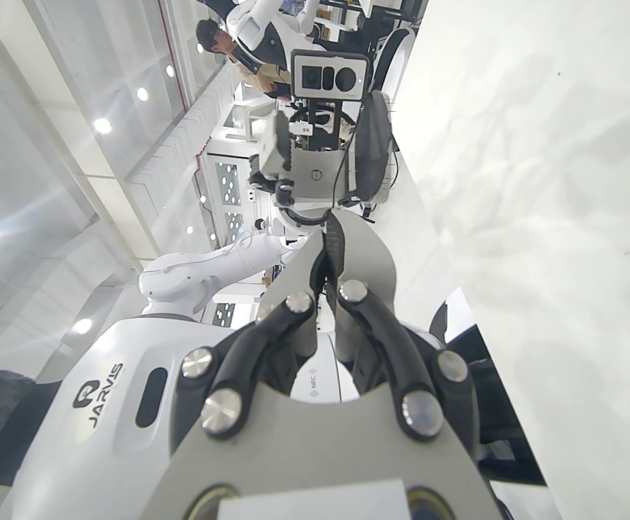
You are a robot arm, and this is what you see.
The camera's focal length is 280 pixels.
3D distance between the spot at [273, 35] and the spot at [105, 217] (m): 3.94
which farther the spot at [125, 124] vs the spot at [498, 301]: spot at [125, 124]
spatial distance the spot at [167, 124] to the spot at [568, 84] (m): 5.92
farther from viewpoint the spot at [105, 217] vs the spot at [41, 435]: spot at [105, 217]
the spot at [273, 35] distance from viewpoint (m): 1.27
